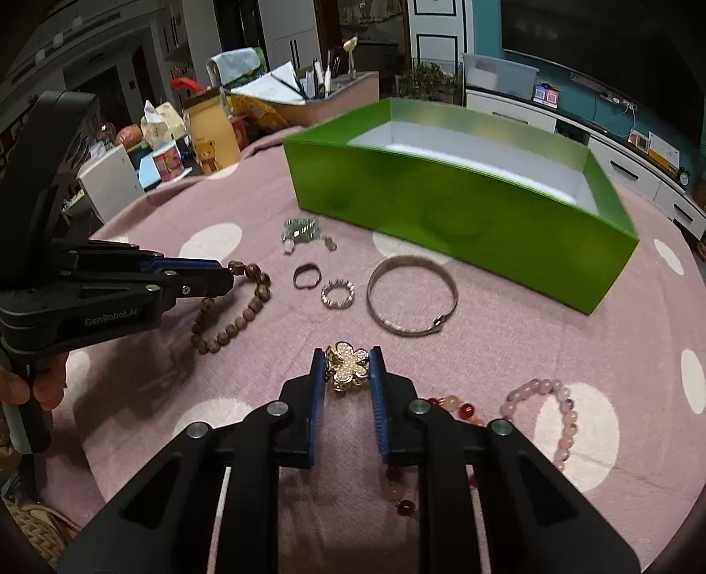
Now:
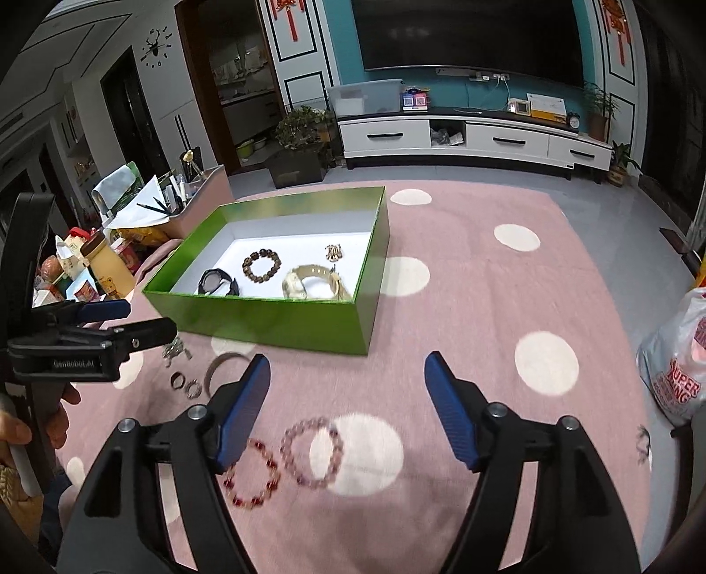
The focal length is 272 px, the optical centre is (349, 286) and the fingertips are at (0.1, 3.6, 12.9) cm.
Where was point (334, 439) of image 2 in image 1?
[568, 412]
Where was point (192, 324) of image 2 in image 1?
[340, 208]
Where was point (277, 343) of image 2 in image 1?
[482, 265]
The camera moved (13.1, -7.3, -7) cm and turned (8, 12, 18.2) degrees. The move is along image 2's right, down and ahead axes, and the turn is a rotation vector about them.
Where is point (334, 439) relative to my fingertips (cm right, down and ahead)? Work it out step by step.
Same point in image 1: (568, 412)
Lens distortion: too large to triangulate
Depth ≈ 19.3 cm
Right of the camera ≈ -1.2 cm
Down from the camera ≈ 12.2 cm
From the fingertips = (right, down, depth) - fingertips = (-1.2, 12.2, 19.3) - (0.1, 3.6, 12.9) = (-1.3, 8.6, 6.4) cm
Between the fingers? no
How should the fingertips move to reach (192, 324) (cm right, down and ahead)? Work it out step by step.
Same point in image 1: (340, 208)
Lens distortion: too large to triangulate
Depth ≈ 28.7 cm
Right of the camera ≈ -19.0 cm
Down from the camera ≈ 4.6 cm
From the fingertips = (right, down, depth) - fingertips = (-19.0, 4.6, 28.7) - (0.1, 3.6, 12.9) = (-19.1, 1.0, 15.8) cm
Between the fingers? no
